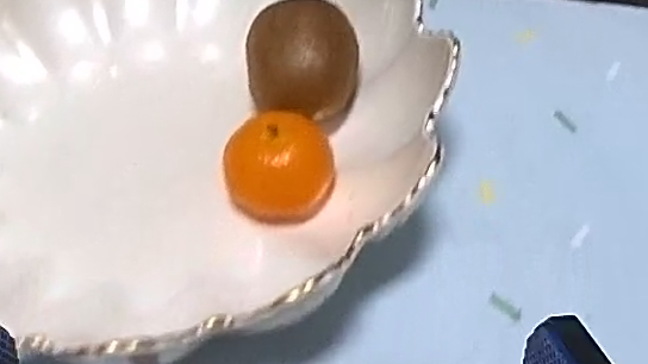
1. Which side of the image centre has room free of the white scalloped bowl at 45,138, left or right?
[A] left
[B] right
[B]
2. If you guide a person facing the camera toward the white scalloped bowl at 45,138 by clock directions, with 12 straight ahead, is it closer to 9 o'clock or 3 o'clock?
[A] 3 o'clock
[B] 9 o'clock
[A]
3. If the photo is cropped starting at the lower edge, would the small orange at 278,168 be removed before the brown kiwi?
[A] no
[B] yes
[B]
